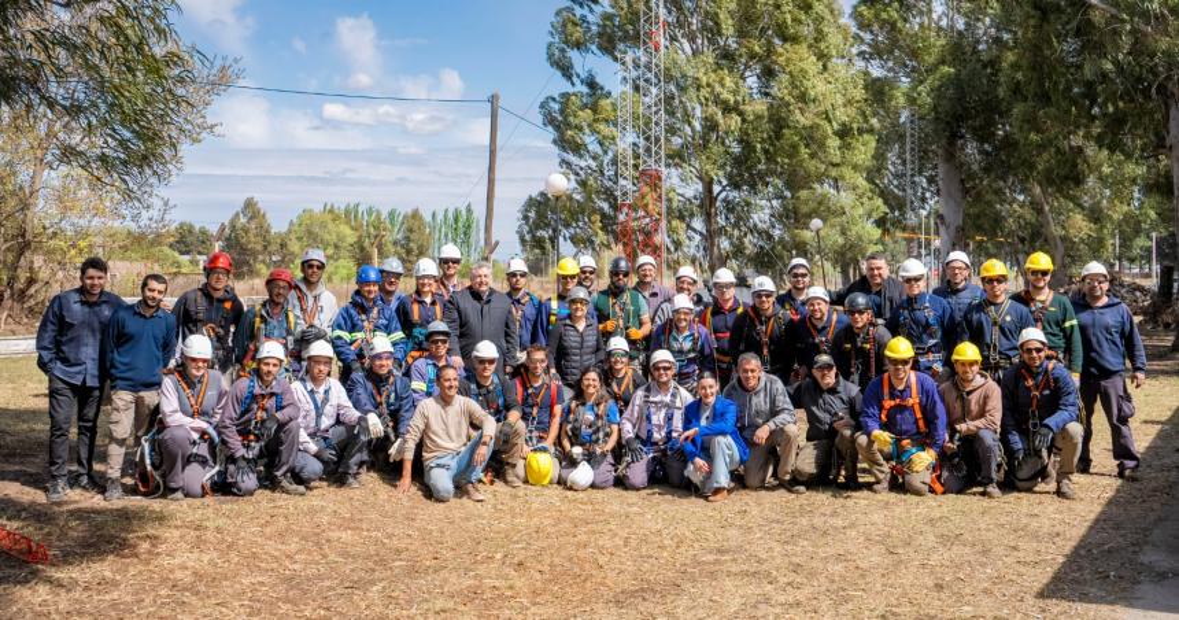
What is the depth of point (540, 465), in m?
8.539
